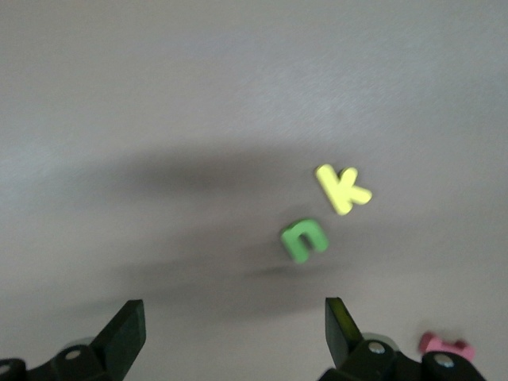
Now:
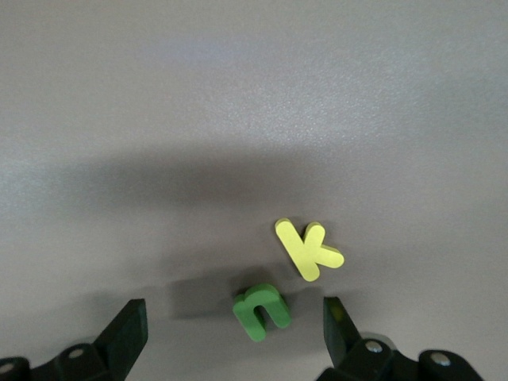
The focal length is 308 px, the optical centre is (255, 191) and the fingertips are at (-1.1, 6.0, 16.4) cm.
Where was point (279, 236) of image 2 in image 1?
[319, 179]
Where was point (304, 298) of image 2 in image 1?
[338, 228]
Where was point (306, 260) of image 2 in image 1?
[341, 197]
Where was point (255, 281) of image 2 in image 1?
[300, 215]
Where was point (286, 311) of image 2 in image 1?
[325, 237]
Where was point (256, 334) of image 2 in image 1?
[301, 256]
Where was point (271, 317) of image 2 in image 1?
[312, 241]
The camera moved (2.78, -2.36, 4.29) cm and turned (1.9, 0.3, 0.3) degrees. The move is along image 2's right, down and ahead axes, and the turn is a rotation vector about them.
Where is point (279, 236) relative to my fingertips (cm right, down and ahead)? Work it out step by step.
Same point in image 1: (319, 179)
Lens distortion: small
With the camera's turn undone = (319, 179) rotated by (-1.9, -0.3, -0.3) degrees = (317, 189)
Parallax in y = 189 - 236 = -47 px
Pixels from centre = 189 - 191 = -2 px
Depth = (focal length × move down - pixels from centre × move ahead) / parallax = (308 × (-2.36) - (-2) × 4.29) / (-47) = (-726.88 - (-8.58)) / (-47) = -718.3 / (-47) = 15.3 cm
Right of the camera = (x - centre x) × depth / focal length = (279 - 255) × 15.3 / 308 = 1.2 cm
Down from the camera = (y - centre y) × depth / focal length = (236 - 191) × 15.3 / 308 = 2.2 cm
From the fingertips = (right, down, depth) - fingertips = (1.2, 2.2, 15.3) - (-1.1, 6.0, 16.4) = (2.3, -3.8, -1.1) cm
Between the fingers? no
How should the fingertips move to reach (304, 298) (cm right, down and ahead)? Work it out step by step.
Same point in image 1: (338, 228)
Lens distortion: small
With the camera's turn undone = (338, 228) rotated by (-1.9, -0.3, -0.3) degrees = (337, 238)
Parallax in y = 238 - 298 = -60 px
Pixels from centre = 238 - 191 = 47 px
Depth = (focal length × move down - pixels from centre × move ahead) / parallax = (308 × (-2.36) - 47 × 4.29) / (-60) = (-726.88 - 201.63) / (-60) = -928.51 / (-60) = 15.5 cm
Right of the camera = (x - centre x) × depth / focal length = (304 - 255) × 15.5 / 308 = 2.5 cm
Down from the camera = (y - centre y) × depth / focal length = (298 - 191) × 15.5 / 308 = 5.4 cm
From the fingertips = (right, down, depth) - fingertips = (2.5, 5.4, 15.5) - (-1.1, 6.0, 16.4) = (3.6, -0.6, -0.9) cm
Between the fingers? maybe
